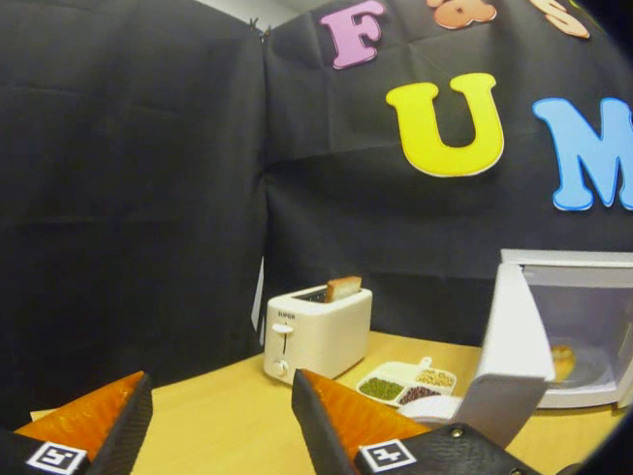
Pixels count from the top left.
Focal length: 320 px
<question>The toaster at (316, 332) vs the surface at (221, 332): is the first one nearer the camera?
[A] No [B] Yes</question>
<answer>B</answer>
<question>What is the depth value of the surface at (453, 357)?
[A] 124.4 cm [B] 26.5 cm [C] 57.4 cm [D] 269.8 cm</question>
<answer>C</answer>
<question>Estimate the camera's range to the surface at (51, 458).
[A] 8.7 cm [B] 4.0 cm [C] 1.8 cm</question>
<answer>B</answer>
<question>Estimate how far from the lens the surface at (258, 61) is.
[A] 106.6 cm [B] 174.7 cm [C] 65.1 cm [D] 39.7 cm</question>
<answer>A</answer>
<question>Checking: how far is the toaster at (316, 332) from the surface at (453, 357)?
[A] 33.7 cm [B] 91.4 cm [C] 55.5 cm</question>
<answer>A</answer>
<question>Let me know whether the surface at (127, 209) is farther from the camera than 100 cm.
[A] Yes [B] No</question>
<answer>B</answer>
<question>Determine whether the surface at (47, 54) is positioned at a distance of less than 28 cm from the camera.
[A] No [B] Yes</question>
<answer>A</answer>
